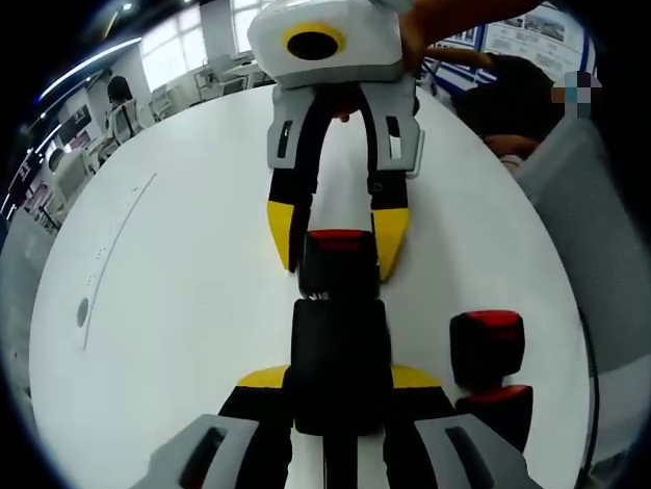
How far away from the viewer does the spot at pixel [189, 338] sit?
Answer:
approximately 13.1 centimetres
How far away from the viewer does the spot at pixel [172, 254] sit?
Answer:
approximately 17.7 centimetres
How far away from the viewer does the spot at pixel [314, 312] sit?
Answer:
approximately 10.8 centimetres
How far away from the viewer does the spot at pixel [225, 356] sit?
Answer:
approximately 12.4 centimetres
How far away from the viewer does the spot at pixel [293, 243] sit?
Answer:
approximately 14.6 centimetres
